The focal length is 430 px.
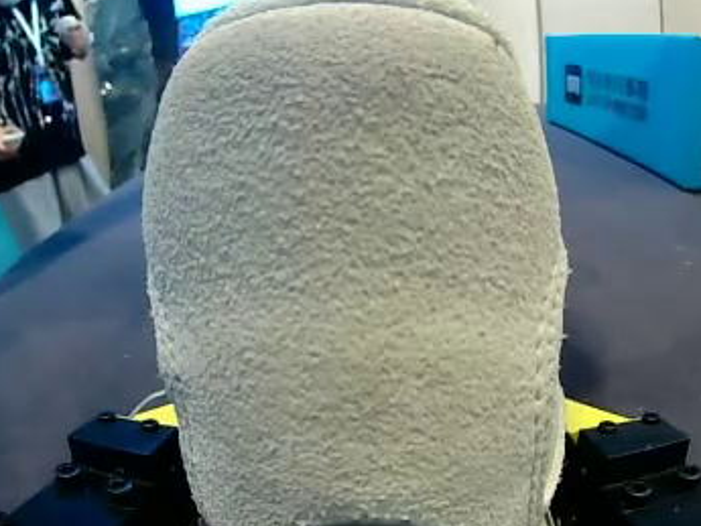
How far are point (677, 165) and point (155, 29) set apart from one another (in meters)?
2.393

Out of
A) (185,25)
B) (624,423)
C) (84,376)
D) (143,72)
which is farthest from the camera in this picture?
(143,72)

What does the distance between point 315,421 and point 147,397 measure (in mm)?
147

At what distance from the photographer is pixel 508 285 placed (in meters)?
0.053

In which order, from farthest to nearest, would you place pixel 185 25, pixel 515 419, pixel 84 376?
1. pixel 185 25
2. pixel 84 376
3. pixel 515 419

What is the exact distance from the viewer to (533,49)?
1.813m

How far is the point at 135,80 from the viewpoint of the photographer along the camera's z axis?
201.4 centimetres

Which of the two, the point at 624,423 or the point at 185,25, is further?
the point at 185,25

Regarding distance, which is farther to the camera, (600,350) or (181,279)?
(600,350)

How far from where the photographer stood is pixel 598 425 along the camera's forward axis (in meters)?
0.076

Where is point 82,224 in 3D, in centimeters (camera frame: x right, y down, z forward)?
(-29.8, -3.8, 40.7)

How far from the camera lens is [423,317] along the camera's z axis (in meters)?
0.052

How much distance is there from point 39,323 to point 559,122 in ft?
2.170

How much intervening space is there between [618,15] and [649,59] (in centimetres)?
208.9

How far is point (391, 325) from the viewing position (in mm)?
51

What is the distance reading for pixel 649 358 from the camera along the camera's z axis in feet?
0.474

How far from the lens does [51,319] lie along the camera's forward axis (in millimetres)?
230

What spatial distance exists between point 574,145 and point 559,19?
1.850 m

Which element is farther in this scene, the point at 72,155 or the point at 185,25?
the point at 185,25

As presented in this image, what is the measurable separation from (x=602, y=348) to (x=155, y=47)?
2.432 m

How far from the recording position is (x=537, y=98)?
1.914 m

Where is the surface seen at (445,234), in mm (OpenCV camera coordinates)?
(12, -3, 52)

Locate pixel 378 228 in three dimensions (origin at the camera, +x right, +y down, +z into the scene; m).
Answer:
(0.003, -0.004, 0.051)
